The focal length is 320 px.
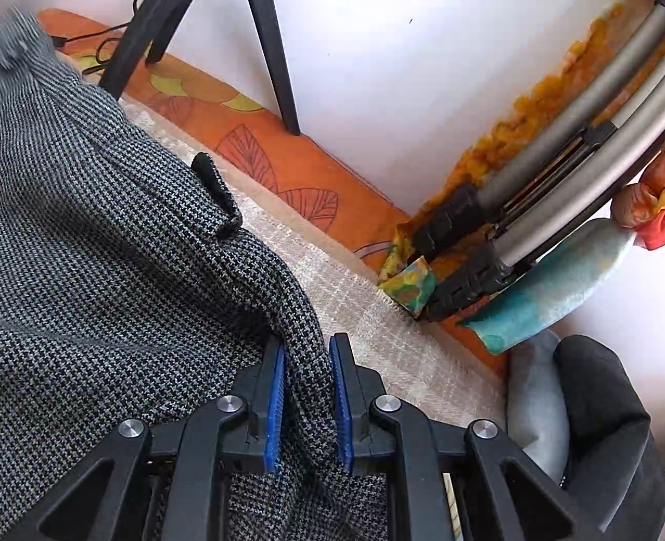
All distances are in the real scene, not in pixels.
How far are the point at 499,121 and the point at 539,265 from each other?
0.088m

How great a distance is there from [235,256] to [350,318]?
8.3cm

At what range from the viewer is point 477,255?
160mm

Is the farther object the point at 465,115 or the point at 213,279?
the point at 465,115

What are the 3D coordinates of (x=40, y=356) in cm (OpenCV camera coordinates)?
(-10.6, 3.3, 7.8)

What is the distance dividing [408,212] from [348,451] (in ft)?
0.688

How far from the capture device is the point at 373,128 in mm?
216

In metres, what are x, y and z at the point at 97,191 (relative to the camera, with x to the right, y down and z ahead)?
(-0.093, -0.031, 0.100)

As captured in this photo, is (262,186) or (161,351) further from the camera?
(262,186)

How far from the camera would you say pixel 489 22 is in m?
0.129

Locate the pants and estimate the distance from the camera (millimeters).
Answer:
[43, 265], 93 millimeters

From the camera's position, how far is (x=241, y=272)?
110 mm

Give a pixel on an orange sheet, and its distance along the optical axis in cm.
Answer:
[282,161], 22.0 cm

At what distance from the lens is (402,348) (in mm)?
181

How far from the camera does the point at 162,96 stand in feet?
0.657

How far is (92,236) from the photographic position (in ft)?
0.334

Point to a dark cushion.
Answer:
[610,427]

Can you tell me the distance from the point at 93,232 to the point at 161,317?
4.5 cm

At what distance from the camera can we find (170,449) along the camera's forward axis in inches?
2.38

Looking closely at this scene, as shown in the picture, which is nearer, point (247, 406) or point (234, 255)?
point (247, 406)
